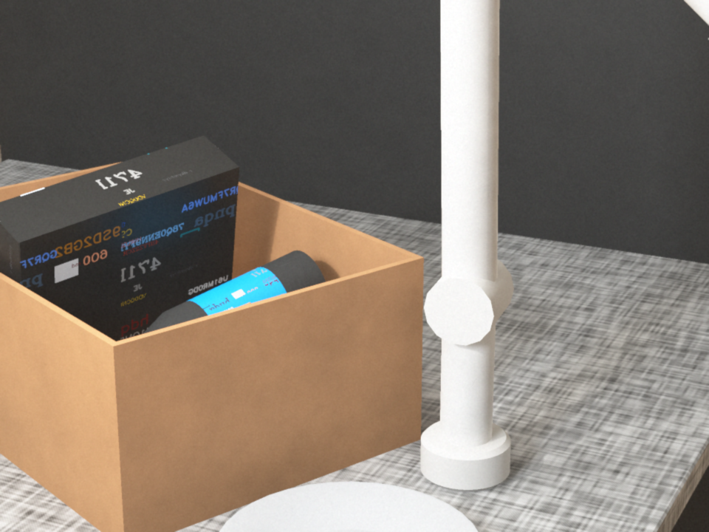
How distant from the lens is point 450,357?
1.279 metres

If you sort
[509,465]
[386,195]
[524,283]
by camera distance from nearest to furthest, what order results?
[509,465] < [524,283] < [386,195]

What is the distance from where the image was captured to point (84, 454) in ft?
4.046

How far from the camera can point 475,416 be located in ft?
4.236

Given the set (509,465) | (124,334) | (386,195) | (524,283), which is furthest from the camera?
(386,195)

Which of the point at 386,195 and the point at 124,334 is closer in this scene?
the point at 124,334

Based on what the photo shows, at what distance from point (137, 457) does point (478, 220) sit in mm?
318

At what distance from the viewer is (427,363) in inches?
60.74

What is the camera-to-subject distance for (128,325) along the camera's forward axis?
1408 mm

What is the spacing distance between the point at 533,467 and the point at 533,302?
0.378 metres

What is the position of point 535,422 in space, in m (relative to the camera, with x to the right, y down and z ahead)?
(0.163, 0.140, 1.422)

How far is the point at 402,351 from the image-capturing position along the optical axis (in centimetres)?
134.5

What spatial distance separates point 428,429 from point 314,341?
132 mm

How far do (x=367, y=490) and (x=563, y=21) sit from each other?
2.393 ft

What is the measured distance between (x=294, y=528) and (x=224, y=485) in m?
0.071

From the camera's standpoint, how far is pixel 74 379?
1217mm

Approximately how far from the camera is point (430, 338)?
1.603 m

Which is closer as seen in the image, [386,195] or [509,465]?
[509,465]

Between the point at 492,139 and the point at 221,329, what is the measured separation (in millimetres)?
254

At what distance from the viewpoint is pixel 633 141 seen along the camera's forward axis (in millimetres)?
1795

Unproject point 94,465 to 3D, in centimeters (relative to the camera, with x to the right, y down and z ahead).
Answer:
(-20.1, 15.4, 122.4)

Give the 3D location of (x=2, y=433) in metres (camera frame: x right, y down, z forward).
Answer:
(-0.300, 0.143, 1.352)
